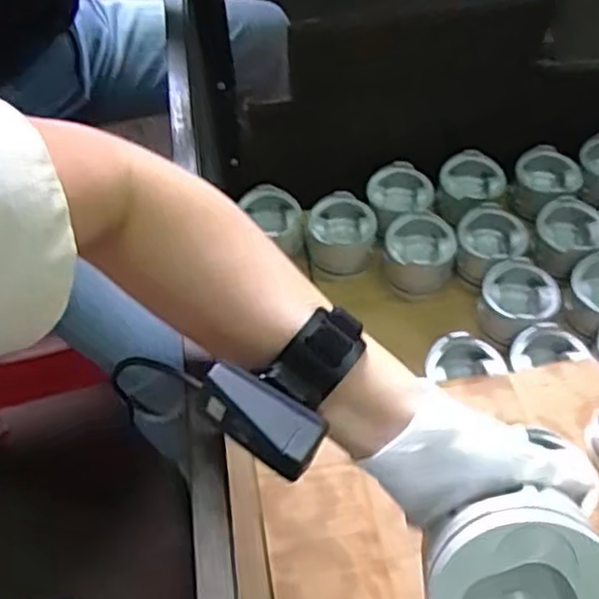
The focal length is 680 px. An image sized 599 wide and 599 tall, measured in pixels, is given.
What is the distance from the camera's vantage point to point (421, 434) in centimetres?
36.9

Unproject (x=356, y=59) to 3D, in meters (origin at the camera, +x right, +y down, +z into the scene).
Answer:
(0.078, -0.330, 0.930)

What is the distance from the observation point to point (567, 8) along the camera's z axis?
5.745ft

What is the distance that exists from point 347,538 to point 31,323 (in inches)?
22.12

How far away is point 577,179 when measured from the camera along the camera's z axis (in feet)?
3.54

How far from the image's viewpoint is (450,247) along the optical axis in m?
1.00

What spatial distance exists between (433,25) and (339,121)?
193mm

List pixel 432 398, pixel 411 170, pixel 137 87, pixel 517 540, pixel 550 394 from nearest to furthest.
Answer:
pixel 517 540 → pixel 432 398 → pixel 550 394 → pixel 137 87 → pixel 411 170

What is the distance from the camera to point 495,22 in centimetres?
88.7

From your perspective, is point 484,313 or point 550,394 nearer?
point 550,394

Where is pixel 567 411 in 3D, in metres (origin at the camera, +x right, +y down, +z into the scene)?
(0.329, 0.137, 0.830)

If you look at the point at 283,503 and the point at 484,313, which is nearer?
the point at 283,503

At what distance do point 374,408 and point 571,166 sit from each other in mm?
860

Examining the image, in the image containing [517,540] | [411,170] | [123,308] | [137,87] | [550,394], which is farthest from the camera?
[411,170]

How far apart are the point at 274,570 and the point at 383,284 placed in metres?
0.47

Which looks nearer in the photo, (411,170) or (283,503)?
(283,503)

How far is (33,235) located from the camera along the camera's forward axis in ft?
0.83

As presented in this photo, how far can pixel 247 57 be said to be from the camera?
1.01m

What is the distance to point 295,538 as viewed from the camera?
2.404 ft

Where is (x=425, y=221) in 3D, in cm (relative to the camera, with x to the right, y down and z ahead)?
(19.2, -11.8, 103.2)

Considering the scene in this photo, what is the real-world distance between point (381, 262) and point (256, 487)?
0.43m

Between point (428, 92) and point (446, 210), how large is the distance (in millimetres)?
206

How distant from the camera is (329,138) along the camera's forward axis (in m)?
1.04
